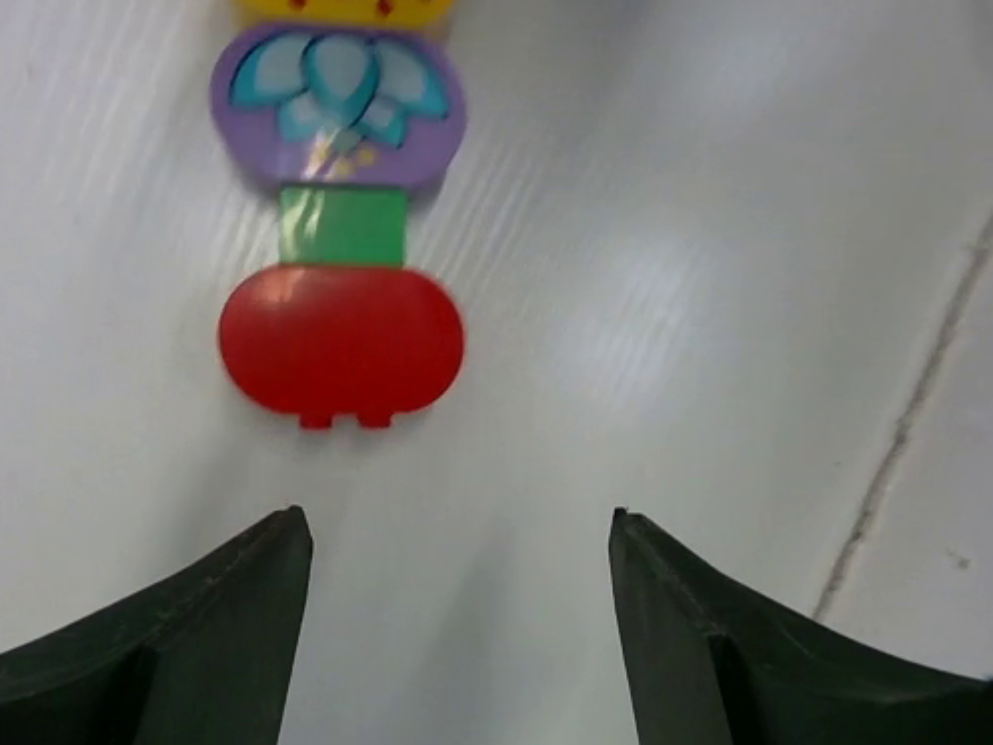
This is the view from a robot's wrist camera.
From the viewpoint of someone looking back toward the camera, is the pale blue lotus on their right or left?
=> Right.
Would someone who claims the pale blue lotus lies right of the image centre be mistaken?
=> Yes.
